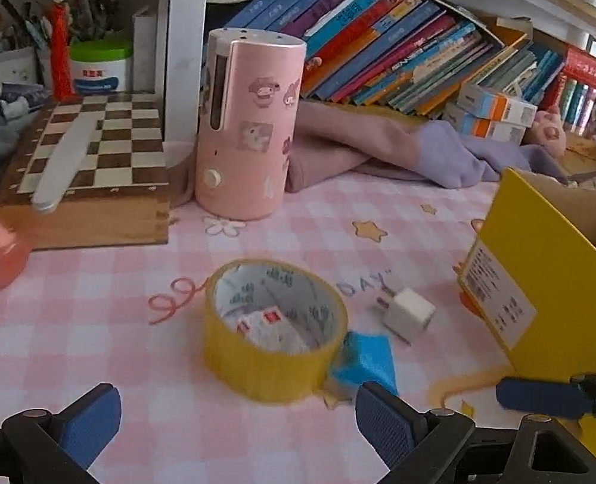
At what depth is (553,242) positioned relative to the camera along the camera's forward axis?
0.928ft

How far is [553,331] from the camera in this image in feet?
0.913

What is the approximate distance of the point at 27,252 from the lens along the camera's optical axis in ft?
0.935

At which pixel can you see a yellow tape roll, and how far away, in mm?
[275, 332], 276 mm

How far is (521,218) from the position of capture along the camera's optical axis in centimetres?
31.5

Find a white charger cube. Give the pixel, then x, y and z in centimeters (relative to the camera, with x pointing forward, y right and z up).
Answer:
[409,314], at (30.6, 7.9, -4.9)

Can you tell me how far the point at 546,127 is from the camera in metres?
0.651

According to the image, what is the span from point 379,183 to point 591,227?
0.255 m

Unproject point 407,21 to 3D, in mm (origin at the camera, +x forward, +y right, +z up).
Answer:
(582, 167, 322)

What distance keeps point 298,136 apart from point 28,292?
330mm

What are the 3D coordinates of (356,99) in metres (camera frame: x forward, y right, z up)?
(0.638, 0.090, 0.212)

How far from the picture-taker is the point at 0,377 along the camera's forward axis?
0.216m

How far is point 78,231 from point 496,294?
338mm

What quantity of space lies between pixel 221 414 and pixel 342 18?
53.1 cm

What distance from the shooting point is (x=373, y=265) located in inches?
15.09

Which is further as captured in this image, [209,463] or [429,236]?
[429,236]

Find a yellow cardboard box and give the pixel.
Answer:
(566, 281)

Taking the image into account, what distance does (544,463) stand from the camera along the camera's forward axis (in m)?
0.080

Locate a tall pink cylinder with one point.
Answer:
(247, 124)

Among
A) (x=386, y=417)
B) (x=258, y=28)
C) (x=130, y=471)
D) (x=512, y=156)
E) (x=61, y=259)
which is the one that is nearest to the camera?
(x=386, y=417)

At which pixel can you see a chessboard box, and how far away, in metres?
(95, 169), 0.344 metres

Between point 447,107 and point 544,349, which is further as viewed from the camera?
point 447,107
